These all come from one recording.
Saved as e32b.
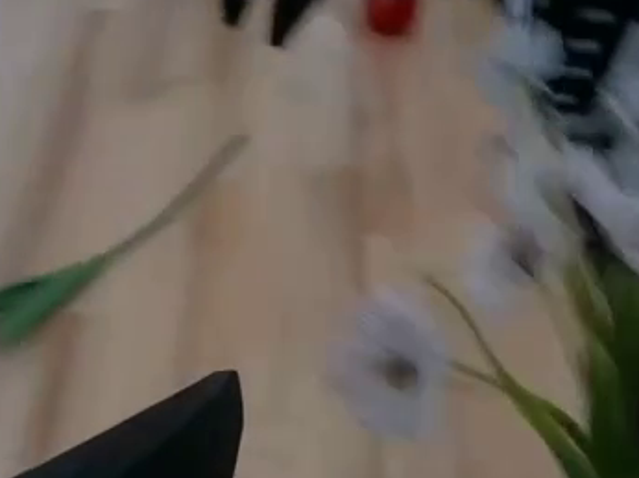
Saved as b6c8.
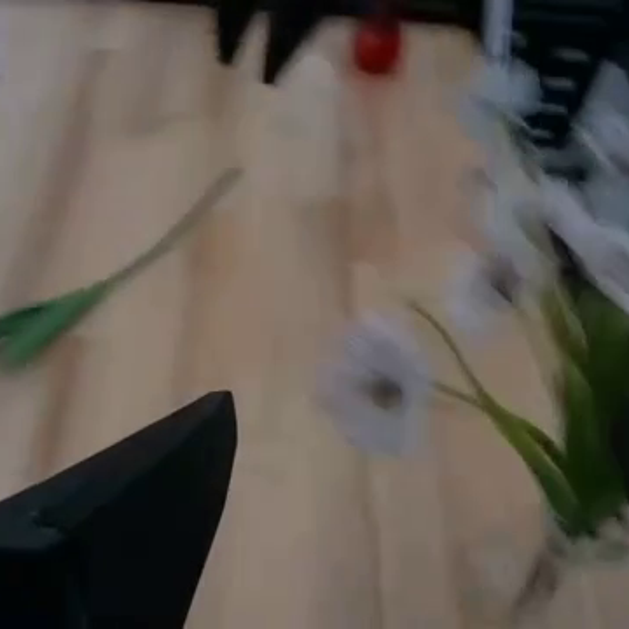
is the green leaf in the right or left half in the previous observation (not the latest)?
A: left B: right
A
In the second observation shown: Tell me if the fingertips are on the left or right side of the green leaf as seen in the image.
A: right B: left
A
